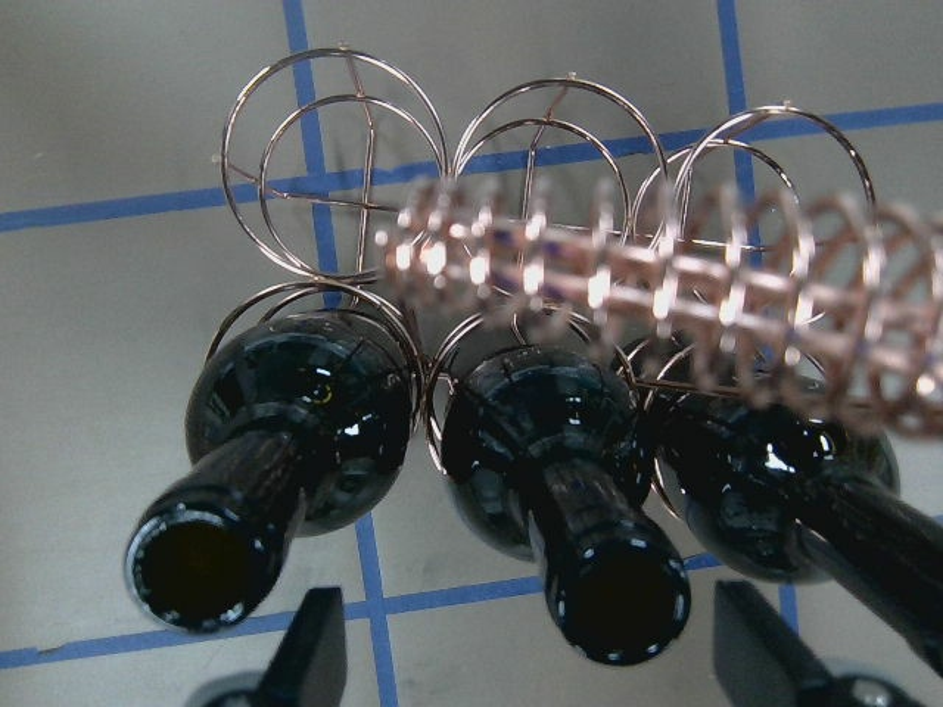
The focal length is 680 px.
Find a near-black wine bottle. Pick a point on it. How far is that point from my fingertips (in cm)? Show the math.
Where the fingertips would meet: pixel (526, 605), depth ~ 16.0 cm
Near-black wine bottle: pixel (299, 408), depth ~ 18.3 cm
Forward = object depth - fingertip depth = 18.3 - 16.0 = 2.3 cm
Right of the fingertips ~ -5.9 cm
Down from the fingertips ~ -4.4 cm
Distance = sqrt(forward**2 + right**2 + down**2) = sqrt(2.3**2 + (-5.9)**2 + (-4.4)**2) = 7.7 cm
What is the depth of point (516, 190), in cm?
37.1
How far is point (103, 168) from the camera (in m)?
0.36
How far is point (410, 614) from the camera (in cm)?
38.4
